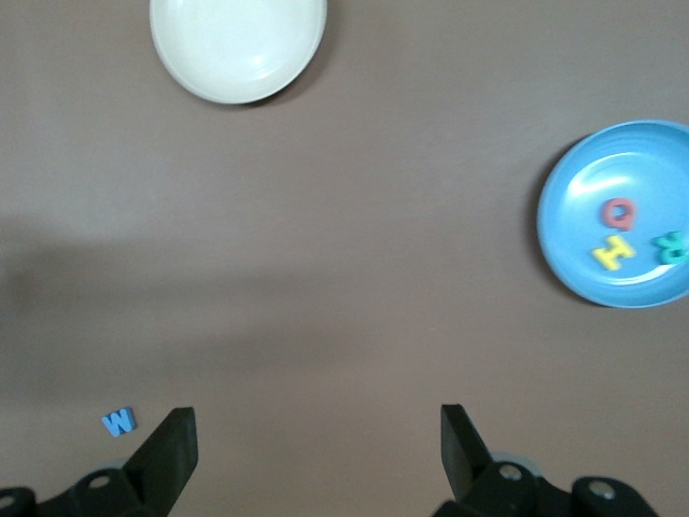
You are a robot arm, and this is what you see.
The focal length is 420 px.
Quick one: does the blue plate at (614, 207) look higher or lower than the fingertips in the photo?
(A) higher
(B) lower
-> (A) higher
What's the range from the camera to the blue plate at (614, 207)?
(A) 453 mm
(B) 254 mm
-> (A) 453 mm
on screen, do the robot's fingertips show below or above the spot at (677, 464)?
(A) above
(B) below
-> (A) above
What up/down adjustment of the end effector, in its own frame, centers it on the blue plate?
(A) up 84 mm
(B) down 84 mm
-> (A) up 84 mm
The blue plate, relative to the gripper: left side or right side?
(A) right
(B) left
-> (A) right
